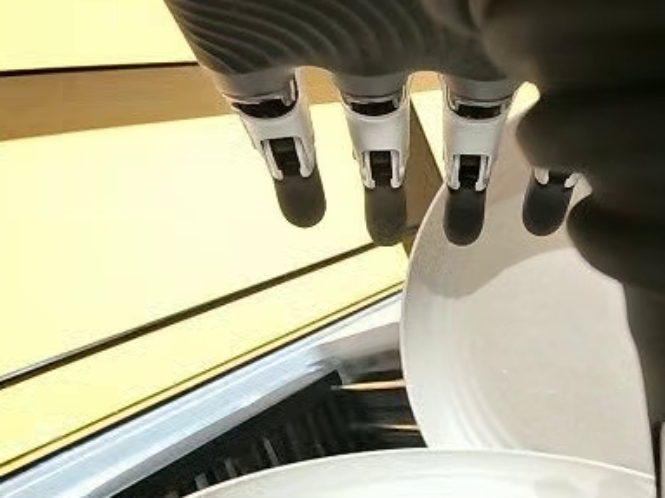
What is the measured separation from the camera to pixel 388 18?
0.088 meters

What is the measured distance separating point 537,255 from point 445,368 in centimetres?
8.6

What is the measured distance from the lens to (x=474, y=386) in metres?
0.305

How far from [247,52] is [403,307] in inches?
9.44

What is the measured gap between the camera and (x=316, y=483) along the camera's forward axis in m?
0.191

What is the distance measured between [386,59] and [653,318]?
0.206 feet

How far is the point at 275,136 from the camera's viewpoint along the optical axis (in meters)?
0.150

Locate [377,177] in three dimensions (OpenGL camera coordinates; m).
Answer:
(0.014, 0.022, -0.175)

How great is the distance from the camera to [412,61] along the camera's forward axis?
10.0cm

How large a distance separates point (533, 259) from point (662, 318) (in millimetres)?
269

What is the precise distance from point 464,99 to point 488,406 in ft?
0.669

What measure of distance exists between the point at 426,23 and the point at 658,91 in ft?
0.153

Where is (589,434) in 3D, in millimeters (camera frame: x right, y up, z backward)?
(134, -97, -261)

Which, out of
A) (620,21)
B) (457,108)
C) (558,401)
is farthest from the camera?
(558,401)

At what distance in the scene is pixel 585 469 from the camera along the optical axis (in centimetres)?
18.8

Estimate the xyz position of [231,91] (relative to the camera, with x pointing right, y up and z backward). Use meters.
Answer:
(-0.019, 0.031, -0.120)

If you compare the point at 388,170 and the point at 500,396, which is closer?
the point at 388,170

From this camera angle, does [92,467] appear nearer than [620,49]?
No

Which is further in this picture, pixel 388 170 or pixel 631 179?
pixel 388 170

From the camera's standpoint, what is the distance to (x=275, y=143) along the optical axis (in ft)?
0.502

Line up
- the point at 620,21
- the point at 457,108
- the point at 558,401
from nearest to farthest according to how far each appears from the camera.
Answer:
the point at 620,21 < the point at 457,108 < the point at 558,401

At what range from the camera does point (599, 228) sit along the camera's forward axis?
0.196 feet

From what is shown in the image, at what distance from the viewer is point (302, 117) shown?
0.480 feet
